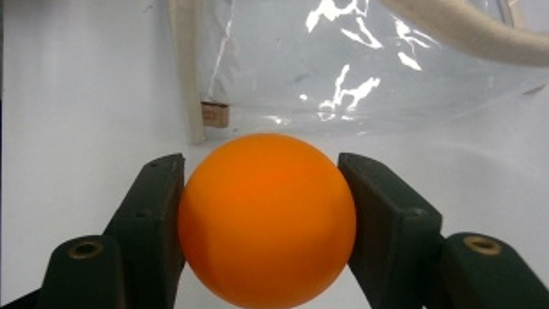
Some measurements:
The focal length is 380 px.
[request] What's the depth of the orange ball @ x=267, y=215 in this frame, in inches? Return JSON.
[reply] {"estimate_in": 3.4}
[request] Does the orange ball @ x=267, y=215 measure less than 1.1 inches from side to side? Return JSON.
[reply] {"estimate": false}
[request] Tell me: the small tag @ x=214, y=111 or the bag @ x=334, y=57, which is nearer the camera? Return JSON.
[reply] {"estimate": "small tag"}
